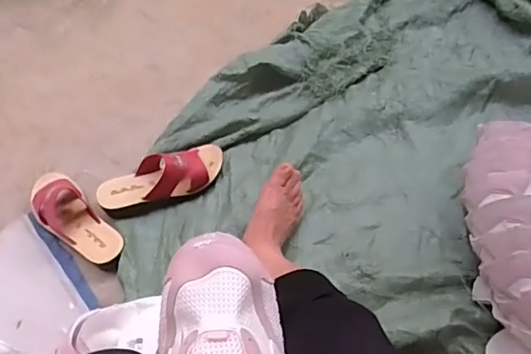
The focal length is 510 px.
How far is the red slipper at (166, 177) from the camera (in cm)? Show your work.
Opposite edges: (96, 189), (221, 164)
Physical size across the view: about 22.4 cm
Apparent size = sqrt((221 - 96)^2 + (189 - 164)^2) = 127 px
Depth = focal length * physical size / apparent size = 510 * 22.4 / 127 = 90.0 cm
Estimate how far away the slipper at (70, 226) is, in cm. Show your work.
Opposite edges: (35, 181), (115, 261)
Physical size across the view: about 18.9 cm
Apparent size = sqrt((115 - 35)^2 + (261 - 181)^2) = 113 px
Depth = focal length * physical size / apparent size = 510 * 18.9 / 113 = 85.3 cm
